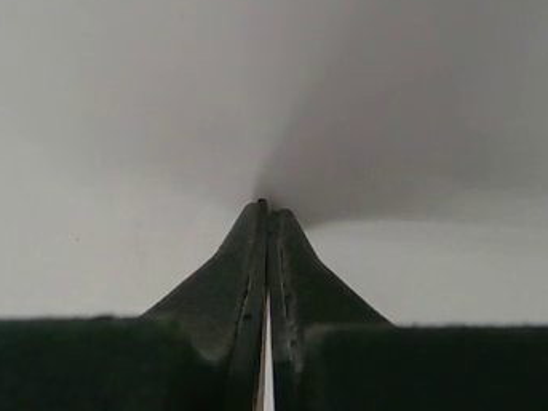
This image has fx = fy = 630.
What's farther from the viewpoint: pixel (234, 207) or pixel (475, 115)?
pixel (234, 207)
Can you estimate how far pixel (152, 176) is from pixel (250, 240), in centimeters? Leave out the unit.
4.4
Camera-to-pixel (339, 296) range, in centimeters? Leave out the unit.
9.2
